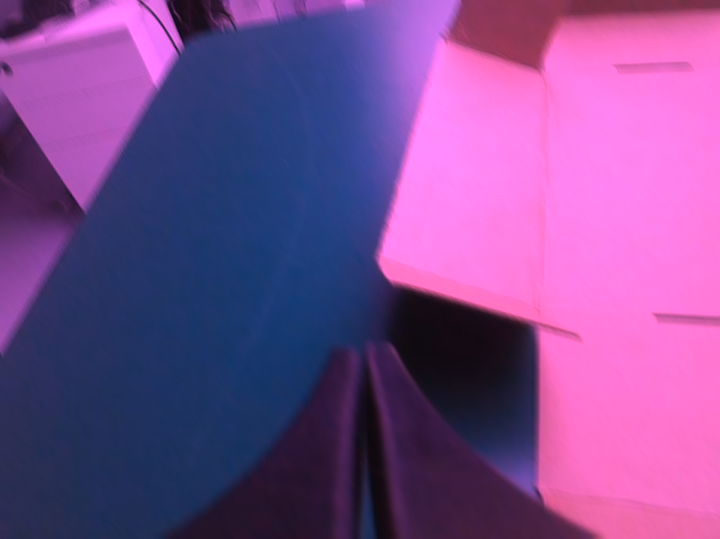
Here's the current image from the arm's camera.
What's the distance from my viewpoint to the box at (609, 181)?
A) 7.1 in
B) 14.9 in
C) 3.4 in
B
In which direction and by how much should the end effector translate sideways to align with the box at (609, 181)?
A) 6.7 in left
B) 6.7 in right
B
